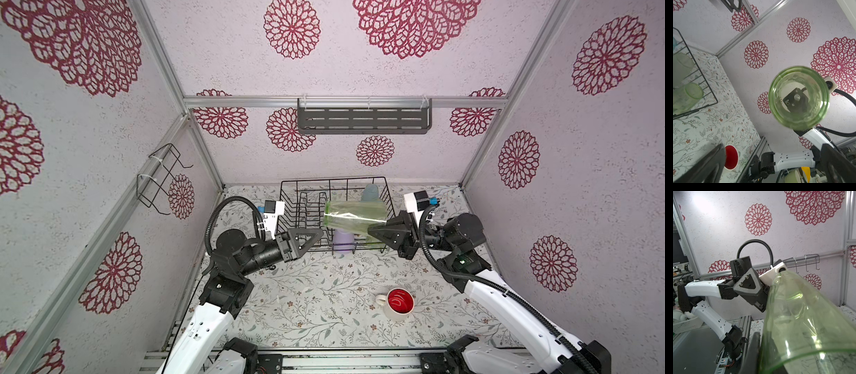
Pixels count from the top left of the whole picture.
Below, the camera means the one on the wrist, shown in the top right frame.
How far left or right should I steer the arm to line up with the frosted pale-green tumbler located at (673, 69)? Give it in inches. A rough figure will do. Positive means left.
13
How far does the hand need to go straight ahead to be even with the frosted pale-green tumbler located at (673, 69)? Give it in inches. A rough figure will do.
11
